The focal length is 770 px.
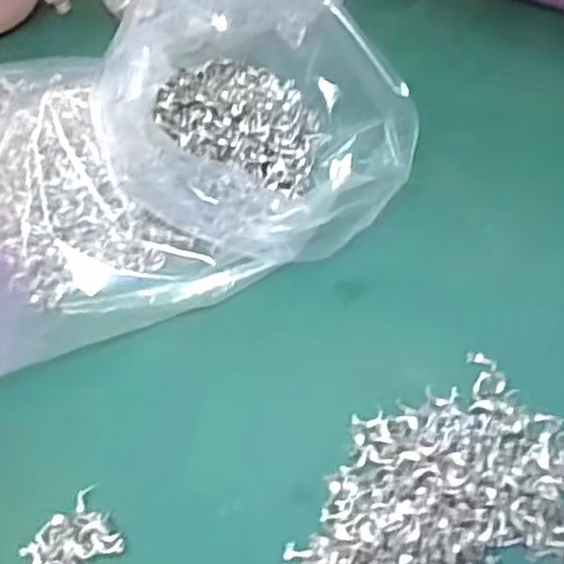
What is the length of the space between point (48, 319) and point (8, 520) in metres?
0.125

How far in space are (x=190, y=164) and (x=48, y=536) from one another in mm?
235

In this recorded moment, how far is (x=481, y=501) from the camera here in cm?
42.0

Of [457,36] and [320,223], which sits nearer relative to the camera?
[320,223]

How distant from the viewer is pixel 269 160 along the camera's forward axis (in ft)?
1.814

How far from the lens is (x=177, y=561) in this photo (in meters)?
0.439

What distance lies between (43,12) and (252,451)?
1.493 feet

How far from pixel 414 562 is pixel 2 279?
32.2 cm

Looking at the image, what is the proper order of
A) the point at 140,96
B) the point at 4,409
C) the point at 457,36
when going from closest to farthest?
the point at 140,96 → the point at 4,409 → the point at 457,36

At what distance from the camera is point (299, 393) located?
0.482 m

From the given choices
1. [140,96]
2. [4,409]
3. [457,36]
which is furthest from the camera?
[457,36]

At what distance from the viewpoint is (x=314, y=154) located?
56.9 centimetres

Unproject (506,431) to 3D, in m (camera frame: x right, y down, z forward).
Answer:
(0.131, 0.086, 0.445)

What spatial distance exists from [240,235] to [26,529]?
212 mm

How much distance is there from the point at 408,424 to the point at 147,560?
15.9cm

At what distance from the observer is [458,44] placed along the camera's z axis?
62.9cm

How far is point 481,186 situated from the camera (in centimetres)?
57.2

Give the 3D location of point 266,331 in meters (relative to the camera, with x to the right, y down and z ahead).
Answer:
(-0.008, 0.030, 0.507)

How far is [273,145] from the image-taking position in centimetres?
55.6

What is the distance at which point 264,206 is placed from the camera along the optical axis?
1.761 ft

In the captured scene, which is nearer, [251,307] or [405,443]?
[405,443]

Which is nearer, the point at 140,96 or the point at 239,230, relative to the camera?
the point at 140,96

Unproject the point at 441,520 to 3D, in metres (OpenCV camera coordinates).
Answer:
(0.087, 0.127, 0.423)
